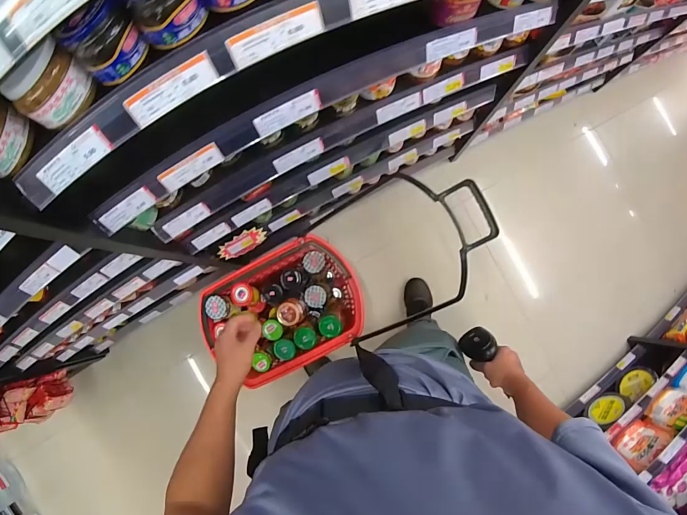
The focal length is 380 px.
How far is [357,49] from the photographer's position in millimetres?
443

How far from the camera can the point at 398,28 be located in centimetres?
43.5

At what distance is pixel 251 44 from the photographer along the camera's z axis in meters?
0.319

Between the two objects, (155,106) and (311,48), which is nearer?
(155,106)

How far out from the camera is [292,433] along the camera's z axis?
40.1cm

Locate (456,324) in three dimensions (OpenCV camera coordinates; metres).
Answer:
(0.415, 0.253, 1.365)

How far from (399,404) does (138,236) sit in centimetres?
52.9

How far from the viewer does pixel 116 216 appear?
1.599 ft

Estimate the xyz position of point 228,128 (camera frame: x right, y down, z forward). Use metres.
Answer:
(-0.157, -0.167, 0.470)

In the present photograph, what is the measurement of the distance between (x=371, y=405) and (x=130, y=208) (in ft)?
1.387

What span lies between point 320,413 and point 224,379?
0.669 feet

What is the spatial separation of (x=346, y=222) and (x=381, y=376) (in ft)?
3.477

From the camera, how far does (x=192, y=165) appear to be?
493 mm

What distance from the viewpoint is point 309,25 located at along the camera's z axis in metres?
0.326

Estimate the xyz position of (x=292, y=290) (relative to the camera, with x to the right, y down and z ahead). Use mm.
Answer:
(-156, 101, 1155)

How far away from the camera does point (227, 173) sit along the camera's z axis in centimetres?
65.1

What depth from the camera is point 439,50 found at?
498 mm

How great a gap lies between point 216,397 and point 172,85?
41.3 centimetres

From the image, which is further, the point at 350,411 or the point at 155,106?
the point at 350,411

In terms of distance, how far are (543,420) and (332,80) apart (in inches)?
23.12
